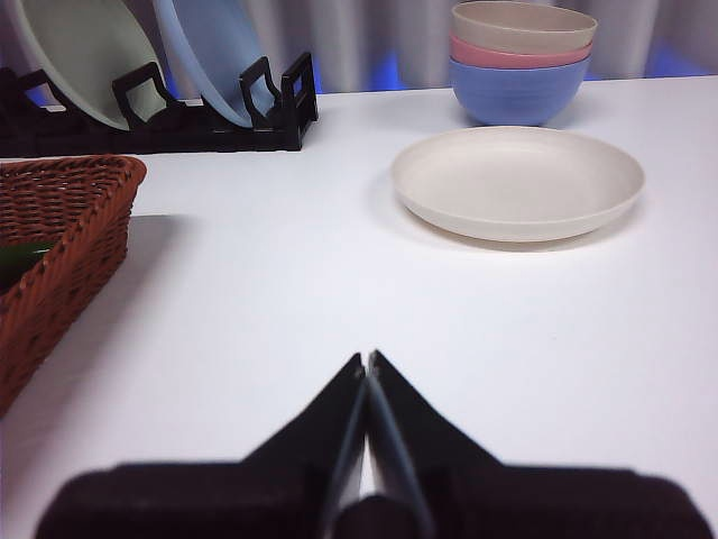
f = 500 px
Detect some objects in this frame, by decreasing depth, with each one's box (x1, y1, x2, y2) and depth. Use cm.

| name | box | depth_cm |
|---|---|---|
| black dish rack | [0, 53, 317, 157] | 59.7 |
| white plate | [8, 0, 165, 130] | 56.9 |
| light blue plate | [154, 0, 274, 127] | 56.8 |
| pink bowl | [451, 35, 592, 68] | 52.1 |
| blue bowl | [450, 56, 590, 126] | 51.6 |
| beige bowl | [452, 1, 598, 54] | 48.3 |
| white plate | [392, 127, 644, 241] | 45.4 |
| brown wicker basket | [0, 155, 146, 418] | 38.8 |
| dark green object | [0, 241, 54, 292] | 33.0 |

